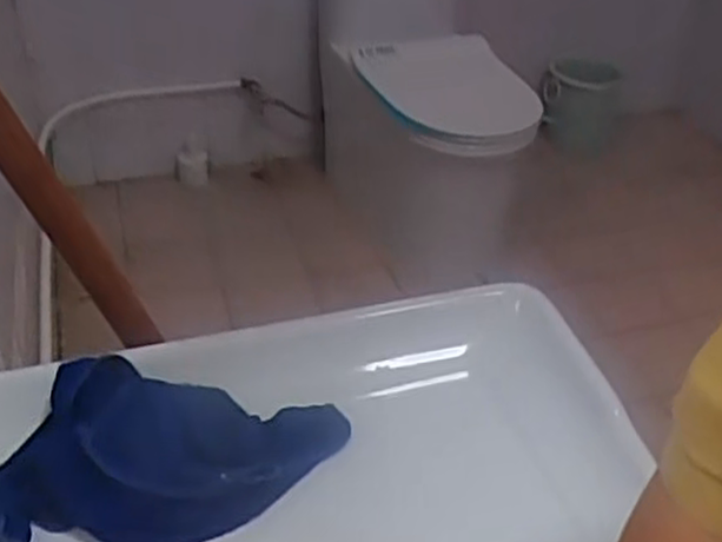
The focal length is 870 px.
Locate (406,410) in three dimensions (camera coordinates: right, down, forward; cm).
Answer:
(3.2, 9.6, 59.4)

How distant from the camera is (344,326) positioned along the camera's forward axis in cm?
64.1

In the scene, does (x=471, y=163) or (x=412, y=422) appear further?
(x=471, y=163)

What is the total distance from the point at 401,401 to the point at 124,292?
1.004 feet

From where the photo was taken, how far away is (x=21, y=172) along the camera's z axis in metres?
0.668

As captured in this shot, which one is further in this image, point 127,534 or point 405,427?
point 405,427

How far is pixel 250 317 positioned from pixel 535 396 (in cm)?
192.1

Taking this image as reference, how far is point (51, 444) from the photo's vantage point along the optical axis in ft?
1.787

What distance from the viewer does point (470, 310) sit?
0.644 metres

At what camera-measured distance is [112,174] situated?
9.326ft

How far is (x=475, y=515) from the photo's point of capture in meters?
0.550

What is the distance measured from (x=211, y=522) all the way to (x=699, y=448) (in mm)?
301

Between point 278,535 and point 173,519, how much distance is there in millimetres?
65

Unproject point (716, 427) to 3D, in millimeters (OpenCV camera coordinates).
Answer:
(149, 66, 356)

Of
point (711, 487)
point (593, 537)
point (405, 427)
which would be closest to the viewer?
point (711, 487)

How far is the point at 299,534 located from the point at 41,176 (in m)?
0.335

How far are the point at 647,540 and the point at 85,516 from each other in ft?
1.079

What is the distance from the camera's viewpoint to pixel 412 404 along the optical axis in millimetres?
597

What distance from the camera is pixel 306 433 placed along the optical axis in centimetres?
58.7

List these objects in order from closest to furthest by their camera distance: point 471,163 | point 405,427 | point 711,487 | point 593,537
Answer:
point 711,487 < point 593,537 < point 405,427 < point 471,163

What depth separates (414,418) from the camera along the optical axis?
58.9 cm

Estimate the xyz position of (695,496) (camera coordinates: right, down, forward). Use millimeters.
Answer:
(144, 97, 366)

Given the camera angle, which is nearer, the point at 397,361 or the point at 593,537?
the point at 593,537
